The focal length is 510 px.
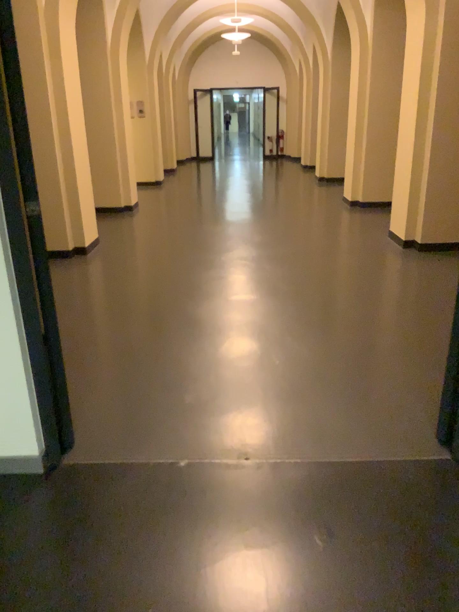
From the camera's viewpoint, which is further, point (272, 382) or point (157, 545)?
point (272, 382)

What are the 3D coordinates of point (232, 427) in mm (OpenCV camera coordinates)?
(16, 621, 2467)

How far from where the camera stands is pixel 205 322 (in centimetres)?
373

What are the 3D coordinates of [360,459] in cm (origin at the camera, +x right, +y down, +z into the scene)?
(57, 69, 221)

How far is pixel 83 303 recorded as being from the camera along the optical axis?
4137 millimetres

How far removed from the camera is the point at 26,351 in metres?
1.99

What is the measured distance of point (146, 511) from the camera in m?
1.94

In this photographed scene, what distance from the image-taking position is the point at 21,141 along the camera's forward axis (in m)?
1.87

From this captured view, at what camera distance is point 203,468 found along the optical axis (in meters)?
2.17

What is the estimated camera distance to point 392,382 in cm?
283

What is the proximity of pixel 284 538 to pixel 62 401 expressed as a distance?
3.53 ft

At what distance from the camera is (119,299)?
4227mm

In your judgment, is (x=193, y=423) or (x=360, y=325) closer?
(x=193, y=423)

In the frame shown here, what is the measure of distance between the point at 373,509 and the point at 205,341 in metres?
1.74

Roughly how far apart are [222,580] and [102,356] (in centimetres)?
189

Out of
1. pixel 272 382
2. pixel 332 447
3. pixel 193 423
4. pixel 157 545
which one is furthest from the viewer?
pixel 272 382

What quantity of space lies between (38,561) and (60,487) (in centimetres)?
37

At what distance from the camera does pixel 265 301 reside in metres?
4.11

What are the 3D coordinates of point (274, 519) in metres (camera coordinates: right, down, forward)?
(0.17, 0.81, 1.89)

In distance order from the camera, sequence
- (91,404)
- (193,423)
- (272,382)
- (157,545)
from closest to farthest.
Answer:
(157,545) → (193,423) → (91,404) → (272,382)

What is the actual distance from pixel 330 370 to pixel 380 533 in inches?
49.2

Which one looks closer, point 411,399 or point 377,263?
point 411,399

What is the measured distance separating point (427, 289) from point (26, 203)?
132 inches
